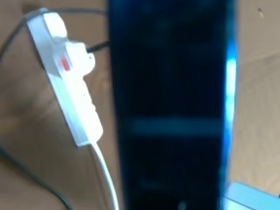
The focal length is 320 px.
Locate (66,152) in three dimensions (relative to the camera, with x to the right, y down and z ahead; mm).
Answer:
(-102, 69, 474)

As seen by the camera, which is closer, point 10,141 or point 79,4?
point 10,141

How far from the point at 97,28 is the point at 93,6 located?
0.203ft

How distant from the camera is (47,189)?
16.23 inches

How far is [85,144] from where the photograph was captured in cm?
52.8

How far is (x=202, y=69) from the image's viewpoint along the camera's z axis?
0.047 m

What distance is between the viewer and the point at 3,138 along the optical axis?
37.1cm

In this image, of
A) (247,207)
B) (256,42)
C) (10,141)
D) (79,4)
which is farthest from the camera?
(256,42)

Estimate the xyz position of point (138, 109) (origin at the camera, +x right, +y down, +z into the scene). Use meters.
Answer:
(0.000, 0.001, 0.050)

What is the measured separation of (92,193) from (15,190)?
15.6 cm

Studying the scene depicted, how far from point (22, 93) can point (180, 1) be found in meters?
0.407

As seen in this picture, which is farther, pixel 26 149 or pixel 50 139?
pixel 50 139

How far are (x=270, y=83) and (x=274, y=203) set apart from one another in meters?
0.726

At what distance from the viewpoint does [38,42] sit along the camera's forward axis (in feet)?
1.556

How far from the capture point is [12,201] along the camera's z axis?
35.6 cm

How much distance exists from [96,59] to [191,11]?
0.633m

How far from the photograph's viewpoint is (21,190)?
37.0 centimetres

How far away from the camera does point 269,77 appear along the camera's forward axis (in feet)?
2.669

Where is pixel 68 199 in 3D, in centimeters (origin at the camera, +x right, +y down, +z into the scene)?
(-9.3, 12.7, 44.3)

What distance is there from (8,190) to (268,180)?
739mm

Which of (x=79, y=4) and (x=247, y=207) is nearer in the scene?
(x=247, y=207)

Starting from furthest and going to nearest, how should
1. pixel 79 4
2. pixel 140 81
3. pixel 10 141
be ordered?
pixel 79 4 > pixel 10 141 > pixel 140 81

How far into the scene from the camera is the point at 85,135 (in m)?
0.495
